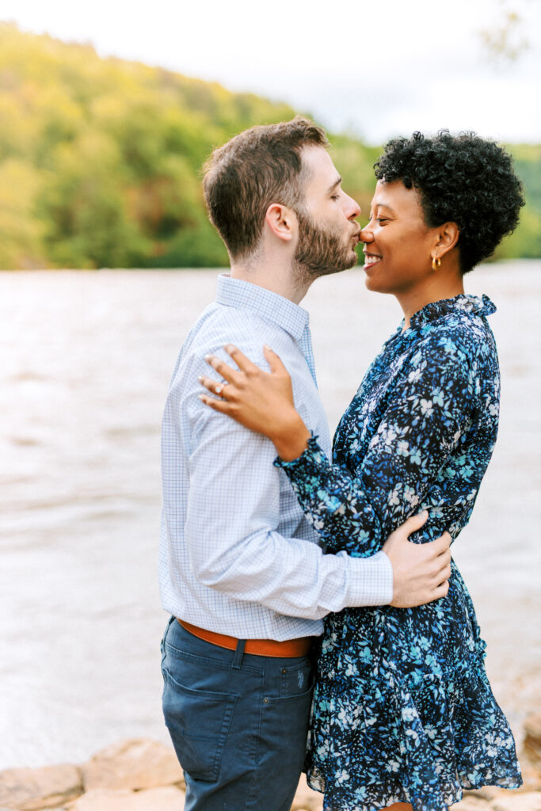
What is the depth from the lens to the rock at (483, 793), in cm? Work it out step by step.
Opposite edges: (465, 791), (501, 793)
True span across the line of sight ≈ 11.5 cm
Span in pixels = sqrt((501 - 465)^2 + (793 - 791)^2) = 36 px
Focal length ≈ 840 px
Distance = focal length * true span / span in pixels = 840 * 11.5 / 36 = 268.3 cm
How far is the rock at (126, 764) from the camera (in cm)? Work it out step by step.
Opposite edges: (82, 774), (177, 759)
True span across the line of sight ≈ 32.7 cm
Span in pixels = sqrt((177 - 82)^2 + (774 - 759)^2) = 96 px
Distance = focal length * true span / span in pixels = 840 * 32.7 / 96 = 286.1 cm
